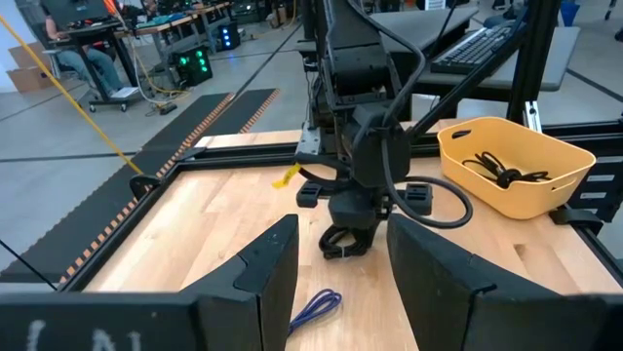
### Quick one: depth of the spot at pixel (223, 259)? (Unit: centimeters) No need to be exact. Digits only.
49

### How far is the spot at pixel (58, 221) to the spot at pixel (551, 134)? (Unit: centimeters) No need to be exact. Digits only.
271

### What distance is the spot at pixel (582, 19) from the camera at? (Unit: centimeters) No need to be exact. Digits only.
462

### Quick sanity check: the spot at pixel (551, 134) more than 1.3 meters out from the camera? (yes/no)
no

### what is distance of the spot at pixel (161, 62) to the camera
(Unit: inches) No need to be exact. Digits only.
184

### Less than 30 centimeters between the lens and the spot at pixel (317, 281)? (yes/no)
no

